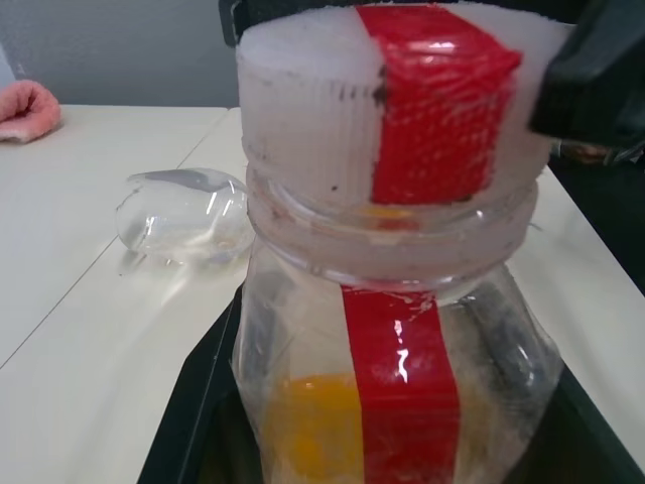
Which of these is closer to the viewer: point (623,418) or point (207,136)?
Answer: Looks like point (623,418).
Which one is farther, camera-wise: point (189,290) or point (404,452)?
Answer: The more distant is point (189,290).
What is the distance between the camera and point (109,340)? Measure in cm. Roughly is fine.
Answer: Its depth is about 24 centimetres.
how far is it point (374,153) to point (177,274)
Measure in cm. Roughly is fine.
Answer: They're about 24 centimetres apart.
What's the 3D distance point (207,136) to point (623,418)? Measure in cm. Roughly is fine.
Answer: It comes to 48 centimetres.
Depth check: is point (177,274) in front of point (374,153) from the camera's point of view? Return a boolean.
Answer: False
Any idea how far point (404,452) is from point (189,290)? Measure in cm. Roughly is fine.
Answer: Estimated: 24 centimetres.
